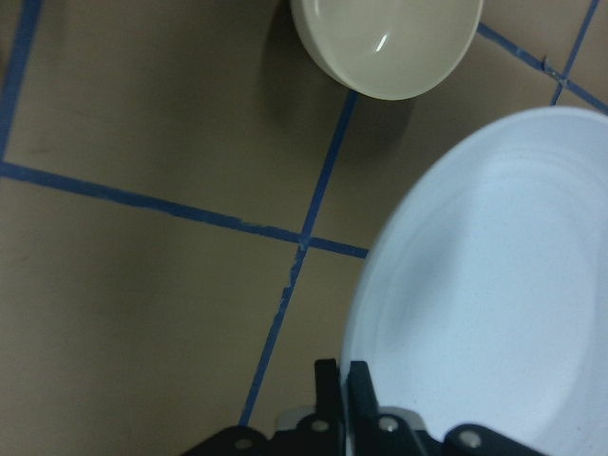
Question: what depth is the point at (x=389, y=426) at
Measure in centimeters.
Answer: Looks like 11 centimeters.

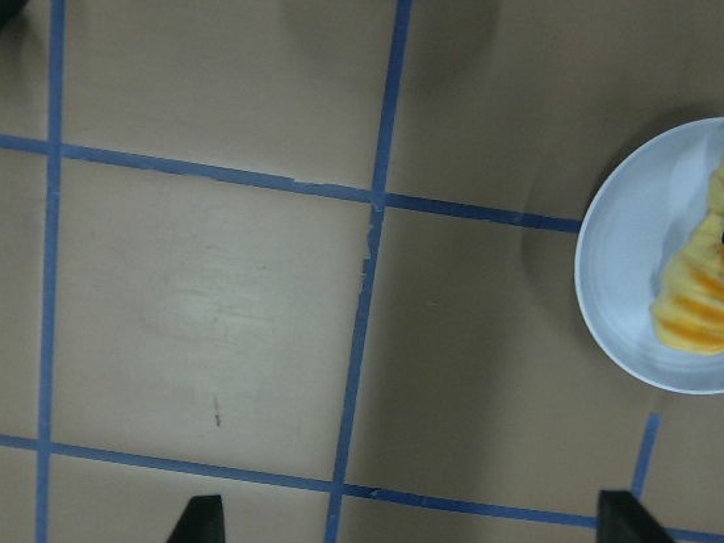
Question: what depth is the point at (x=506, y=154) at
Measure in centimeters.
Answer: Looks like 44 centimeters.

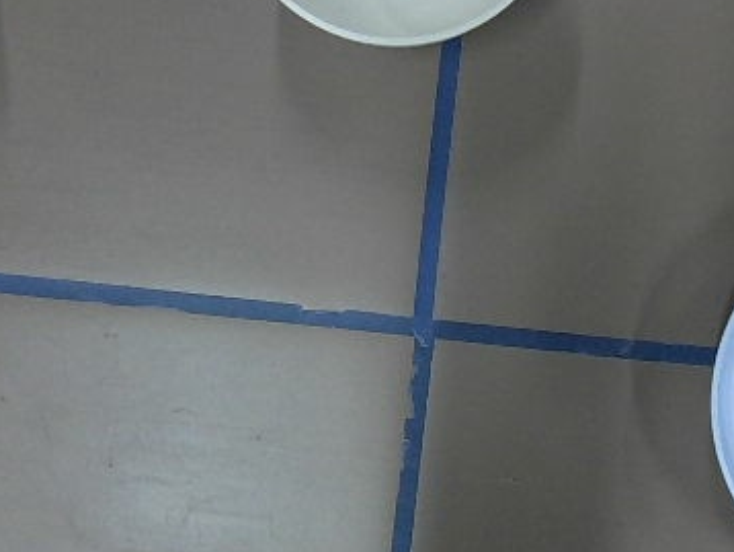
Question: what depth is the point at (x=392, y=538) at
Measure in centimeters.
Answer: Looks like 49 centimeters.

